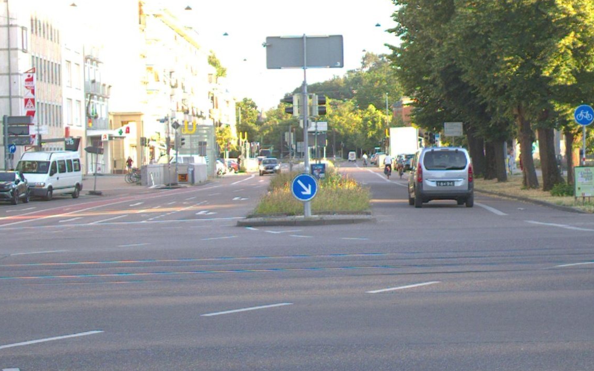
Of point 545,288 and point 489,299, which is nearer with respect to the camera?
point 489,299

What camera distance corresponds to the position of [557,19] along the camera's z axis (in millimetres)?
59366

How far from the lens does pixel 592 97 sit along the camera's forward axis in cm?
5993

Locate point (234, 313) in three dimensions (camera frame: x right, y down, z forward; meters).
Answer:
(-0.62, 1.26, 17.78)

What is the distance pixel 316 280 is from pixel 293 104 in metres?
20.2

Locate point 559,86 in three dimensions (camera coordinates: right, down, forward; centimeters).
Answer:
(891, -335, 6057)

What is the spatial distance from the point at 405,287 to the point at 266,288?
1.62 m

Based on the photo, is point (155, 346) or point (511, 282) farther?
point (511, 282)

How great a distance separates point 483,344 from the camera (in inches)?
587

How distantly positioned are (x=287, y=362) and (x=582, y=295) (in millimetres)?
6204

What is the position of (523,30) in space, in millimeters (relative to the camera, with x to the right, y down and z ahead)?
(7623, -5195, 59905)

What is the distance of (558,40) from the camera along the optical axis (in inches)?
2266

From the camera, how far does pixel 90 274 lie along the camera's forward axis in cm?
2426

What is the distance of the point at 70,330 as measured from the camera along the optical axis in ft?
53.8

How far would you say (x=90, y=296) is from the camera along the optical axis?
19.9 m

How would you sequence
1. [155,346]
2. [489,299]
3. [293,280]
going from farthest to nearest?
1. [293,280]
2. [489,299]
3. [155,346]

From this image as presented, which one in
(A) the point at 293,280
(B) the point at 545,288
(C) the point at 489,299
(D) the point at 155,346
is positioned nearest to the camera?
(D) the point at 155,346

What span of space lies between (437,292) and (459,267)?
3727 mm

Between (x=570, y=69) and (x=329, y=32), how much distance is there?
14551 mm

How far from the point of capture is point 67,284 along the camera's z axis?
72.5ft

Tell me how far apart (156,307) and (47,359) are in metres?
4.20

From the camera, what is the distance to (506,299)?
738 inches
